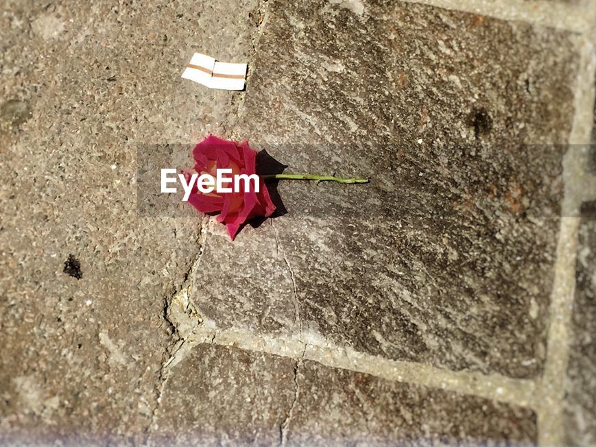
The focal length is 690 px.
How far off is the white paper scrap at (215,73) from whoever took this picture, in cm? roughly 57.1 centimetres
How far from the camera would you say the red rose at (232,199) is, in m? roughly 0.525 metres
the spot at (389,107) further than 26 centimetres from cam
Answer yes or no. yes
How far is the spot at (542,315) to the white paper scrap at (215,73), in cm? roughly 33.6 centimetres
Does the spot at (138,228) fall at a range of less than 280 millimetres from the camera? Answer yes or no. no
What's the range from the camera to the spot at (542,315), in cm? roughly 56.6 centimetres
